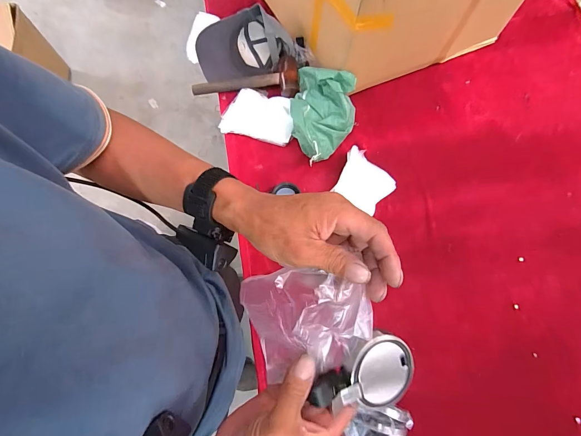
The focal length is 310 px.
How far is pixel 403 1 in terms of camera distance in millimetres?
609

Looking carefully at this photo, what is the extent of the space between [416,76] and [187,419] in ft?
3.104

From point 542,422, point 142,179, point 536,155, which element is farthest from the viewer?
point 536,155

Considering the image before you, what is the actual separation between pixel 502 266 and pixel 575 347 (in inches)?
8.52

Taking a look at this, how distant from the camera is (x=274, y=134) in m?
0.787

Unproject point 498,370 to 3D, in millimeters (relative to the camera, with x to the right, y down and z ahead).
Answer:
(436, 319, 651)

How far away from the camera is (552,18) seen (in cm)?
102.9

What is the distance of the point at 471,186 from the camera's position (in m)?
0.782

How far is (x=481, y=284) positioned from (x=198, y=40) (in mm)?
907

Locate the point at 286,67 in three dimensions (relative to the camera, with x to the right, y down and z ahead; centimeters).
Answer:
(-0.9, -39.0, 80.6)

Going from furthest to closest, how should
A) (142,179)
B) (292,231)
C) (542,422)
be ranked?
(542,422)
(142,179)
(292,231)

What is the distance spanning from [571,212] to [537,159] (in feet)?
0.504

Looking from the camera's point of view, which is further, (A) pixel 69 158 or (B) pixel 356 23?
(B) pixel 356 23

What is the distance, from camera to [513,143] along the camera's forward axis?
0.829 metres

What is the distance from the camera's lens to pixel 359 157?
762 mm

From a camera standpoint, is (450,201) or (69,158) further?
(450,201)

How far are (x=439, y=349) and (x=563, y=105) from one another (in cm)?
80.3

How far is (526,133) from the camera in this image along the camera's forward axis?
2.776ft

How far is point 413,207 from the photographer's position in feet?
2.523

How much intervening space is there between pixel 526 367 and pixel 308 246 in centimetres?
68.9

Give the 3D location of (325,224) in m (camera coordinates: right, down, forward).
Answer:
(0.029, 0.006, 0.258)

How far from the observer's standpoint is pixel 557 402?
63.0cm

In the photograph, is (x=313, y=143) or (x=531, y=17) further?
(x=531, y=17)
